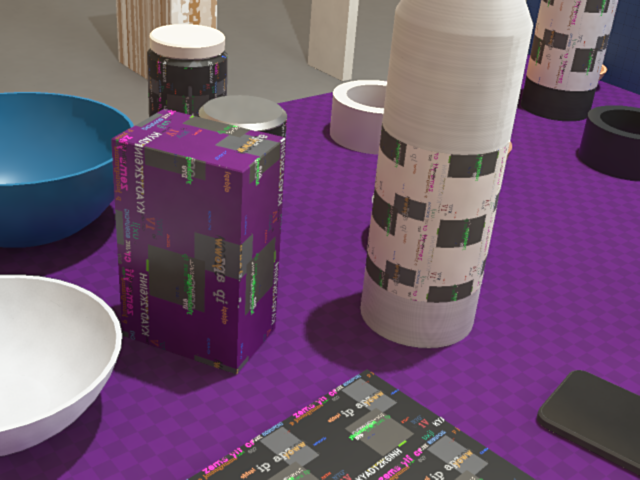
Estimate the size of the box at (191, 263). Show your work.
Actual size ≈ 16.5 cm
Edge pixels: (186, 357), (200, 118)
Apparent size = √((200 − 186)² + (357 − 118)²) = 239 px
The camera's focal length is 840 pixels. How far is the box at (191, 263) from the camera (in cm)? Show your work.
Distance from the camera = focal length × actual size ÷ apparent size = 840 × 16.5 ÷ 239 = 58.0 cm
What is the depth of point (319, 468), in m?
0.49
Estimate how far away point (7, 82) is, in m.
3.47
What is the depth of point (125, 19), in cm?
363.1
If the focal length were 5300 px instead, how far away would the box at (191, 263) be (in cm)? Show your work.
Distance from the camera = focal length × actual size ÷ apparent size = 5300 × 16.5 ÷ 239 = 365.9 cm
